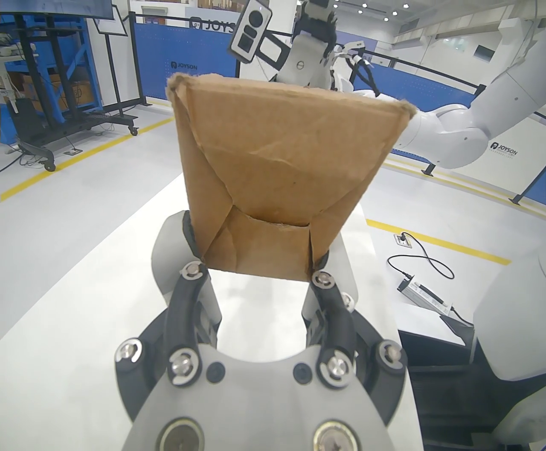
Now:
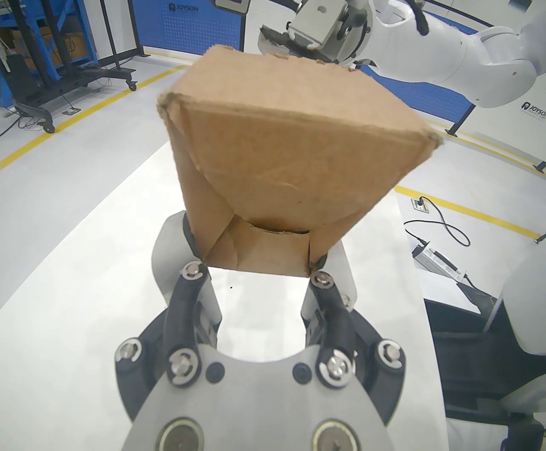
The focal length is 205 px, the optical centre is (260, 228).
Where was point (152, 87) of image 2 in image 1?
[152, 133]
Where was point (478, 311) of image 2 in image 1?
[463, 343]
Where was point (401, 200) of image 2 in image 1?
[384, 236]
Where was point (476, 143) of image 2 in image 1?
[451, 181]
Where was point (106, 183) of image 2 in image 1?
[101, 220]
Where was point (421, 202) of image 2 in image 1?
[404, 238]
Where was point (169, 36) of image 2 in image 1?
hidden
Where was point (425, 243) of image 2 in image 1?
[410, 277]
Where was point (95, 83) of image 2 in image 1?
[99, 127]
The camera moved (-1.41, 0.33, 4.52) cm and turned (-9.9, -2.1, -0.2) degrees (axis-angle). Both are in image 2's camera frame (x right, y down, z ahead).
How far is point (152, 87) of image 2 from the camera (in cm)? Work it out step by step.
Match in image 1: (152, 133)
Lens distortion: too large to triangulate
Depth ~ 208.0 cm
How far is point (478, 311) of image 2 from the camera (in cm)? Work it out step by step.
Match in image 1: (463, 343)
Lens distortion: too large to triangulate
Depth ~ 59.4 cm
